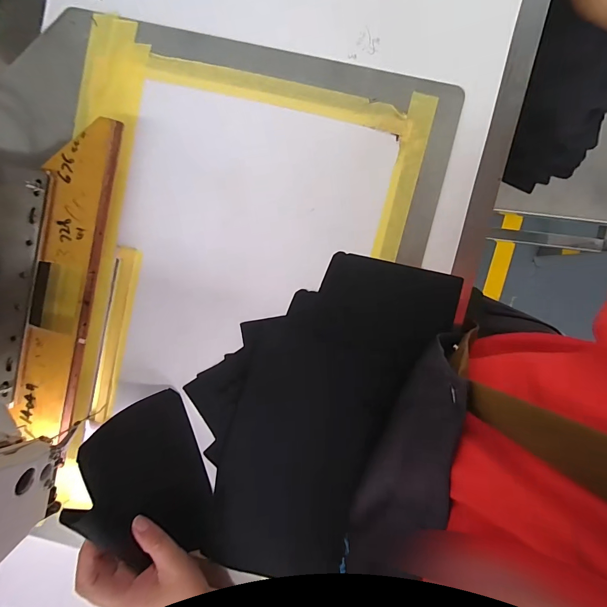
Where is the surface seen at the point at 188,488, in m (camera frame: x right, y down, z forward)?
(-0.115, 0.184, 0.341)

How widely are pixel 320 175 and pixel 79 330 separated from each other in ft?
0.890

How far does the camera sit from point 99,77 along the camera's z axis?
1.073 feet

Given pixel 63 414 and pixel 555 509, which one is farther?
pixel 63 414

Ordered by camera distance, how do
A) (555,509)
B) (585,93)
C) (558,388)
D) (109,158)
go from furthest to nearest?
(585,93), (109,158), (558,388), (555,509)

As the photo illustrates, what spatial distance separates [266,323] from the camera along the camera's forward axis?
0.339 metres

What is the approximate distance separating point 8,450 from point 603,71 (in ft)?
2.580

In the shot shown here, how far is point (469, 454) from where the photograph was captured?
216 mm

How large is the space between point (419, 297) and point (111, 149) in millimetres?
316

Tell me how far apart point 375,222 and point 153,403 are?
0.274m

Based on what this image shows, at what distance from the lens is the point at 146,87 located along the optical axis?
32.7 centimetres

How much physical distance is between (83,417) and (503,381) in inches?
15.01

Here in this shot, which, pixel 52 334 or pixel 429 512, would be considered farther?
pixel 52 334

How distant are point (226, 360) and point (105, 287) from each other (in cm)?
13.8

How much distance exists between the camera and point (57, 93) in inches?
14.74

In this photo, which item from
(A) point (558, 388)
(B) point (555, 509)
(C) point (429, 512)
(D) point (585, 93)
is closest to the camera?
(B) point (555, 509)

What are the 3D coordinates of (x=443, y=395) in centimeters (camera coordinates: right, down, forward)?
(9.7, 6.3, 23.7)

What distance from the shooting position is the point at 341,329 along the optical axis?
1.122 ft

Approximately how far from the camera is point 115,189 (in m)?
0.323

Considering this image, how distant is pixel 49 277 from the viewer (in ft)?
1.129

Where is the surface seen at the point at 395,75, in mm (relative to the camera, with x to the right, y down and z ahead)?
(85, -210, 316)

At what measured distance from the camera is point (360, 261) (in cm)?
33.2

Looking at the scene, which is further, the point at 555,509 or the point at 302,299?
the point at 302,299
